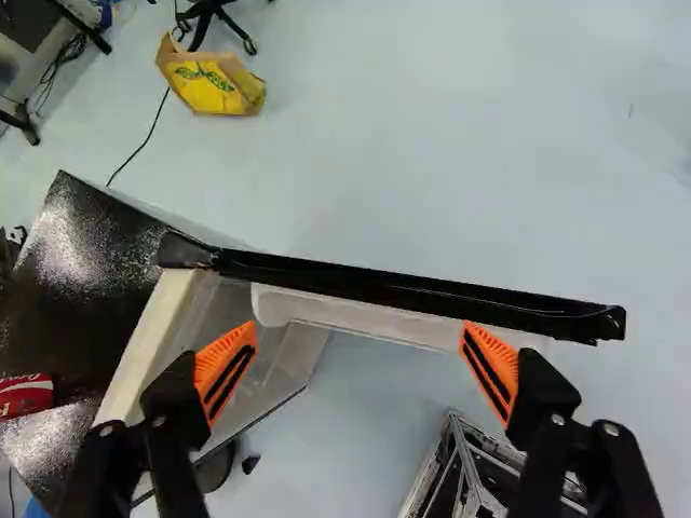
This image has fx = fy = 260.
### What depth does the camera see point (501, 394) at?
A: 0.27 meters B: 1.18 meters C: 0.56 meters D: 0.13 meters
D: 0.13 meters

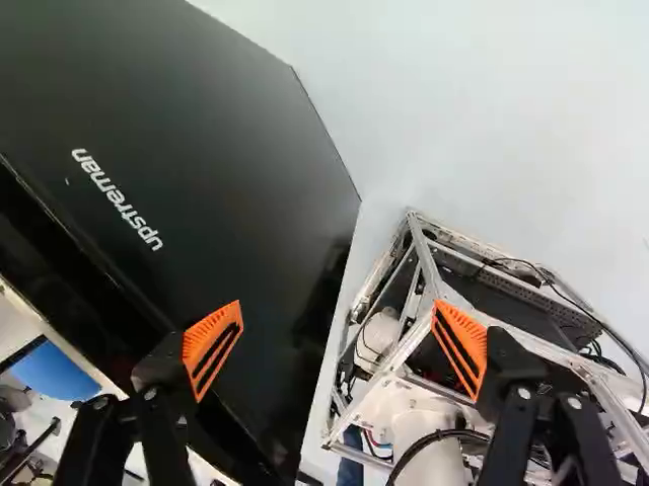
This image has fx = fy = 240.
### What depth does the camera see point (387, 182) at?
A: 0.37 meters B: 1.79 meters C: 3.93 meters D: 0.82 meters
D: 0.82 meters

